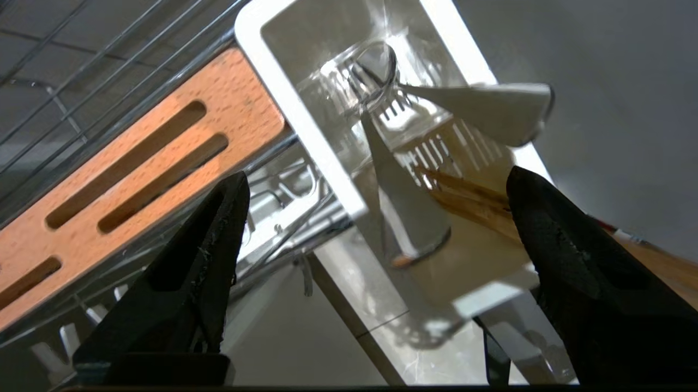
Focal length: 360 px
Prompt: Guess how far the slotted wooden strip near (137,158) is from the lens.
A) 328 mm
B) 62 mm
C) 189 mm
D) 109 mm
Response: C)

Prompt: Verify: pixel (53,280) has smaller depth from the camera than pixel (352,250).
A) Yes
B) No
Response: A)

Prompt: Which one's further back, pixel (311,296) or pixel (191,117)?
A) pixel (191,117)
B) pixel (311,296)
Response: B)

Prompt: Kindly provide the distance between pixel (53,280) and the slotted wooden strip near (137,158).
A) 437 mm
B) 205 mm
C) 96 mm
D) 931 mm
Response: C)

Prompt: Could you tell me how far apart pixel (352,250) and pixel (191,117) really are?
A) 1330 mm
B) 666 mm
Response: B)

